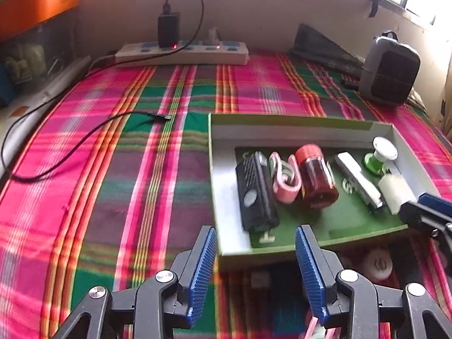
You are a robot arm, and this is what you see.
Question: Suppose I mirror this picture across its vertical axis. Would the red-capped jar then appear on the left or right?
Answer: left

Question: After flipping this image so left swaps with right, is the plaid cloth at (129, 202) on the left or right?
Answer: right

